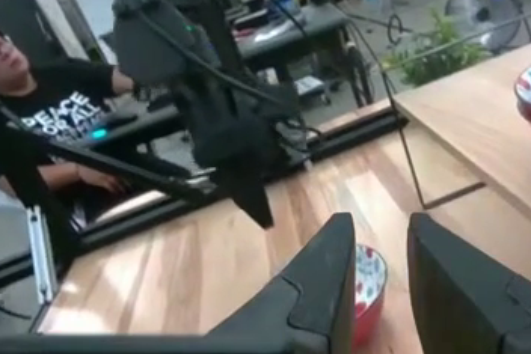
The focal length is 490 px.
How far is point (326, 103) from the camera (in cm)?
360.6
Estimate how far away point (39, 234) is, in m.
0.74
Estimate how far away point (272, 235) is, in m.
0.66
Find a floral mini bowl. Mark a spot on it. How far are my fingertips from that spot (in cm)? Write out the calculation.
Where the fingertips would meet: pixel (379, 229), depth ≈ 10.9 cm
Floral mini bowl: pixel (368, 261), depth ≈ 45.0 cm
Forward = object depth − fingertip depth = 45.0 − 10.9 = 34.1 cm
Right of the fingertips ≈ 2.3 cm
Down from the fingertips ≈ 8.8 cm
Straight-line distance = √(forward² + right² + down²) = √(34.1² + 2.3² + 8.8²) = 35.3 cm
